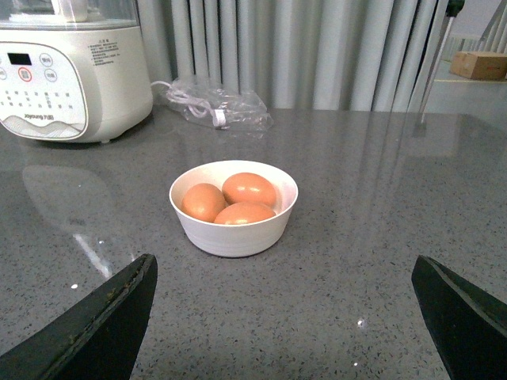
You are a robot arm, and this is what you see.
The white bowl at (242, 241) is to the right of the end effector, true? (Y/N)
N
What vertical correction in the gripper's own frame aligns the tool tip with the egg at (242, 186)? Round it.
0.08 m down
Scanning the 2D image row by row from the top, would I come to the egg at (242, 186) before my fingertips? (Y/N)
Y
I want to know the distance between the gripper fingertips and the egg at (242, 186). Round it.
0.22 m
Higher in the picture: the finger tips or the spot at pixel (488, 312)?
the finger tips
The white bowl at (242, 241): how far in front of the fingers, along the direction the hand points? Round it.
0.13 m
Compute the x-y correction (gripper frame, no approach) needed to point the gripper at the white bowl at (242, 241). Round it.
0.02 m left, then 0.09 m down
